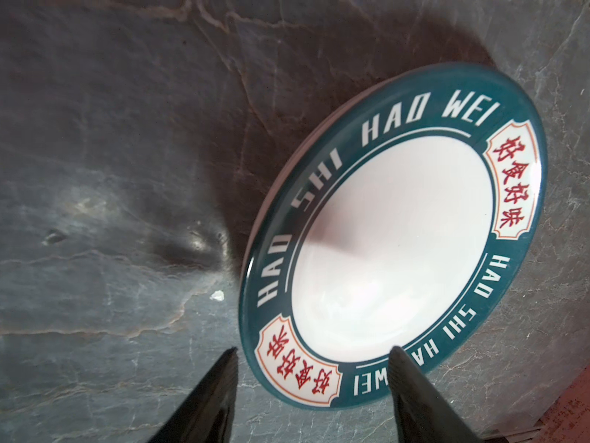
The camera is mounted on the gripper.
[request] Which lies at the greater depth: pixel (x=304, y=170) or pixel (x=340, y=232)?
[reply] Pixel (x=340, y=232)
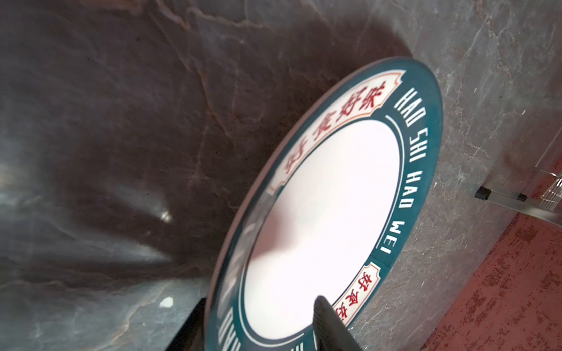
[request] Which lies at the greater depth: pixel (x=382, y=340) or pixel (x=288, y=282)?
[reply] Pixel (x=382, y=340)
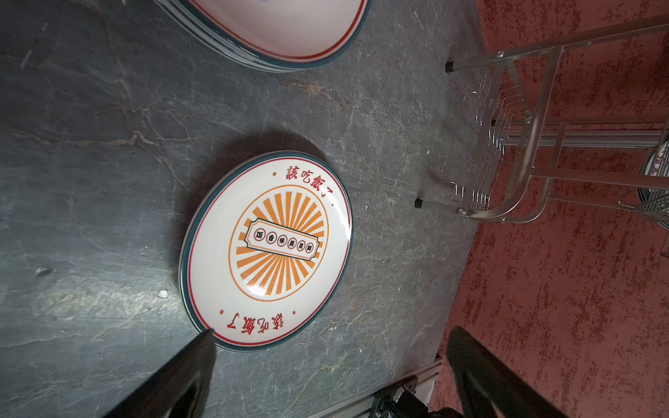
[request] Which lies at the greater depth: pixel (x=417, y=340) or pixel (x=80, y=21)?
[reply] Pixel (x=417, y=340)
